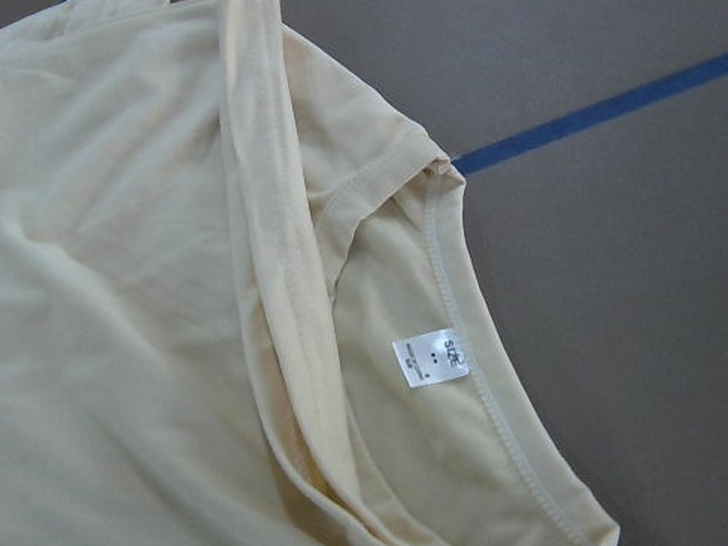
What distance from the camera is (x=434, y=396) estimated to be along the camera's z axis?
0.261 m

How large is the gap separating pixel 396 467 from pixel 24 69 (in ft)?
0.901

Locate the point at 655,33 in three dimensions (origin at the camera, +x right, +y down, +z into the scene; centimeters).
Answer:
(12.9, -10.6, 30.3)

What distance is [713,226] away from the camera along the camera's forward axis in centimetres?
26.6

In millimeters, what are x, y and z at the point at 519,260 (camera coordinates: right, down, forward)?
(63, -5, 278)

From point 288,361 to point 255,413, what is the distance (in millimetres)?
27

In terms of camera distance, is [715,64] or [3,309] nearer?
[715,64]

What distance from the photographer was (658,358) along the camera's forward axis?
0.829 feet

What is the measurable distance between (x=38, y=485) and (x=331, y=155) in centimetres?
18.2

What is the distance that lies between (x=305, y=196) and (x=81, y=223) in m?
0.109

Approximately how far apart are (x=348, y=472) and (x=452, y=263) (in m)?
0.091

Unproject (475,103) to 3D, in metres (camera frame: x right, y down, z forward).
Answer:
(0.050, -0.076, 0.310)

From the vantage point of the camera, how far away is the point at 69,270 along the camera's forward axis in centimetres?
31.8

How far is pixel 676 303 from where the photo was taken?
0.259 m

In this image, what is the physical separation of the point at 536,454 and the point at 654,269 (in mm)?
86

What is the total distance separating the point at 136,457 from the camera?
276 millimetres

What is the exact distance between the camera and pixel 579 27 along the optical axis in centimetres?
31.3

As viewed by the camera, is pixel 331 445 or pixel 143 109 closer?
pixel 331 445

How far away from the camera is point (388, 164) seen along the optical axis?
292mm

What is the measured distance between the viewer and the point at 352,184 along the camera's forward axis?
295mm

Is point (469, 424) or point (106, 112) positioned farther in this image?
point (106, 112)

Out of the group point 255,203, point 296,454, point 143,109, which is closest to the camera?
point 296,454

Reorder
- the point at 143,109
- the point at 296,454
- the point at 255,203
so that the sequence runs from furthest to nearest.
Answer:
the point at 143,109 > the point at 255,203 > the point at 296,454
